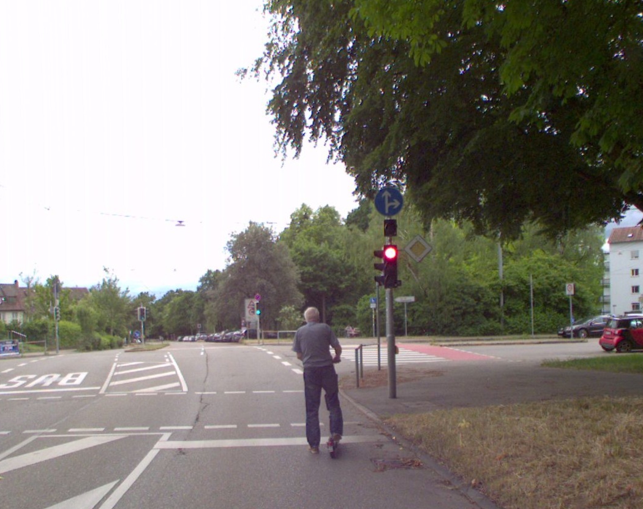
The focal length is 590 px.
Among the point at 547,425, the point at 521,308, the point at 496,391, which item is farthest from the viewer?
the point at 521,308

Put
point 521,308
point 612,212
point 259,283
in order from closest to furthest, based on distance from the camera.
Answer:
1. point 612,212
2. point 521,308
3. point 259,283

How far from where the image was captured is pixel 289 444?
24.7 ft

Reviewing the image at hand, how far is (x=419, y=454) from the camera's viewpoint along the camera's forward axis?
688 centimetres

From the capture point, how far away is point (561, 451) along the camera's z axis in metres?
5.68

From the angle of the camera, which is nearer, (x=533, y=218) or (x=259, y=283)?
(x=533, y=218)

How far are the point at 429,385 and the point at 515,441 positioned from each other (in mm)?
7797

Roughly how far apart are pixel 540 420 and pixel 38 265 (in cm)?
7924

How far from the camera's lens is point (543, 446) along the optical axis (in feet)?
19.4

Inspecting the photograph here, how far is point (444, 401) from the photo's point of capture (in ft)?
35.9

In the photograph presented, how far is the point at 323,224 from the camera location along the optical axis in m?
71.7

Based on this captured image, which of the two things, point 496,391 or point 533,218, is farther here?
point 533,218

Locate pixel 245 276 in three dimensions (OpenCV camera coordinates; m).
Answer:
(-6.93, 1.99, 52.58)

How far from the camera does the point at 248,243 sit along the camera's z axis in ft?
172

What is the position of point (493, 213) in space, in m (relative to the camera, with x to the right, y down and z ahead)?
(4.55, -1.01, 16.66)

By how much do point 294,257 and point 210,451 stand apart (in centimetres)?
5600

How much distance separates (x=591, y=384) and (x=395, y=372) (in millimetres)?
6408

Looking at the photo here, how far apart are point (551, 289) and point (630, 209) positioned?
1103 inches

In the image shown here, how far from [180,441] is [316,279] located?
54.3 meters

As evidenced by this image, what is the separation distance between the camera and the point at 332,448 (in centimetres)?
684

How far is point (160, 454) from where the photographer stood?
22.6ft

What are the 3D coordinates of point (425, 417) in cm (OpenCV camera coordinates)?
(145, 227, 831)

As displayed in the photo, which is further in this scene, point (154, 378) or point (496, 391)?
point (154, 378)
